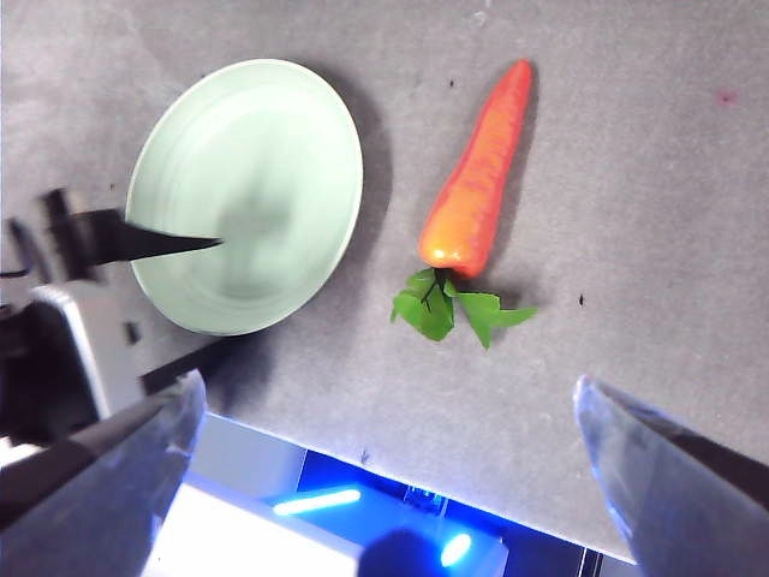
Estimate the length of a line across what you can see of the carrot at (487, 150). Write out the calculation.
Physical size ≈ 13.3 cm
Edge pixels: (447, 266), (520, 60)
Size in pixels = √((520 − 447)² + (266 − 60)²) = 219 px
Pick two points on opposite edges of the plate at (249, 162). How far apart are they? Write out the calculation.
Physical size ≈ 19.6 cm
Edge pixels: (199, 331), (289, 63)
Size in pixels = √((289 − 199)² + (331 − 63)²) = 283 px
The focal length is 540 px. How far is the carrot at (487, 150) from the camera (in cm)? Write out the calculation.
Depth = focal length × physical size / size in pixels = 540 × 13.3 / 219 = 32.8 cm
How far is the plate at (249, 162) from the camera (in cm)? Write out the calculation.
Depth = focal length × physical size / size in pixels = 540 × 19.6 / 283 = 37.4 cm
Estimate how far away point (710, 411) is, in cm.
27.4
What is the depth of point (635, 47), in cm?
31.6
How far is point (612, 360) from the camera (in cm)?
29.5
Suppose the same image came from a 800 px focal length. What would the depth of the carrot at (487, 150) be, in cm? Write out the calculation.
Depth = focal length × physical size / size in pixels = 800 × 13.3 / 219 = 48.6 cm
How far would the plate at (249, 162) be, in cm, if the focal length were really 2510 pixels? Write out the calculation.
Depth = focal length × physical size / size in pixels = 2510 × 19.6 / 283 = 173.8 cm
